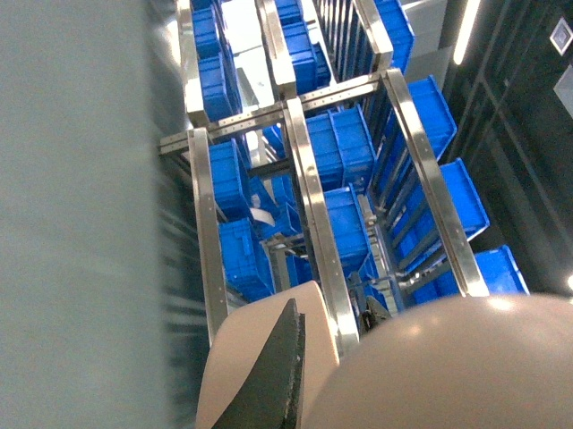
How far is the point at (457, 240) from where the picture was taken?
approx. 1.52 m

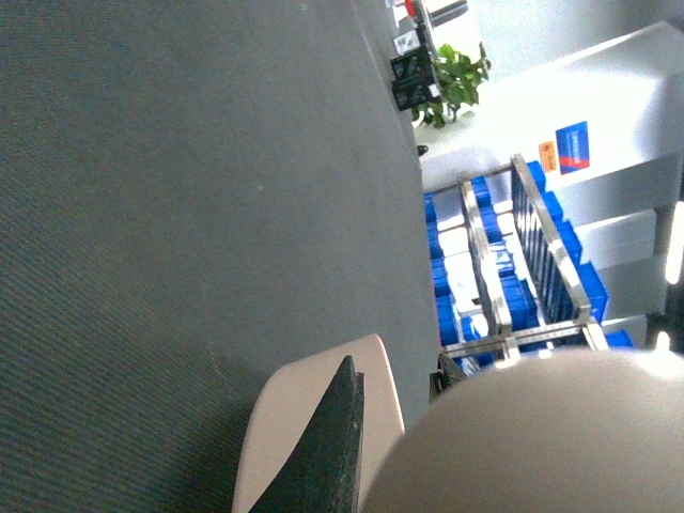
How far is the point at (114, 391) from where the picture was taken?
approx. 0.17 m

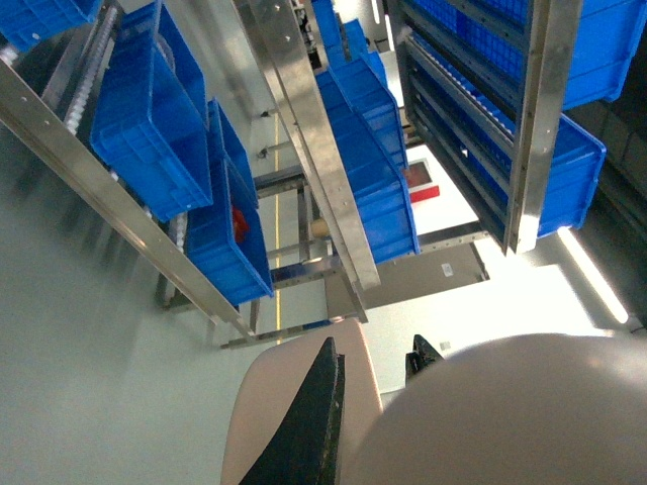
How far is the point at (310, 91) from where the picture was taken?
approx. 0.85 m

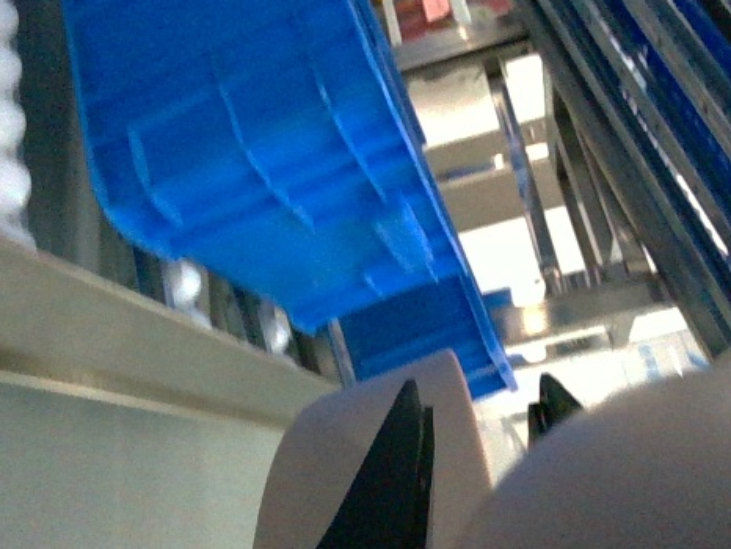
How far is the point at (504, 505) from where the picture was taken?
approx. 0.07 m

